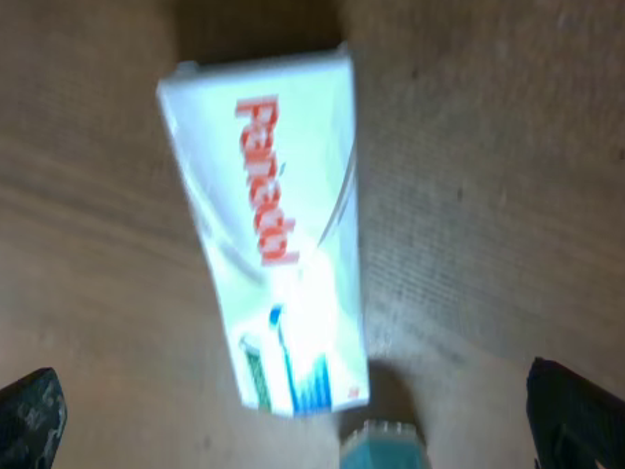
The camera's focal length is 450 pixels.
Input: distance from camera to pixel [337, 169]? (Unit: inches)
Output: 4.8 inches from the camera.
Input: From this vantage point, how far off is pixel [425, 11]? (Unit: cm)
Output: About 13.1 centimetres.
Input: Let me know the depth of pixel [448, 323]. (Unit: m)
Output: 0.186 metres from the camera.
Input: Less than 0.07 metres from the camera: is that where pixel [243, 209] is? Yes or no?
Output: No
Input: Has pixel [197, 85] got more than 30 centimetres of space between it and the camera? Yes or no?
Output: No
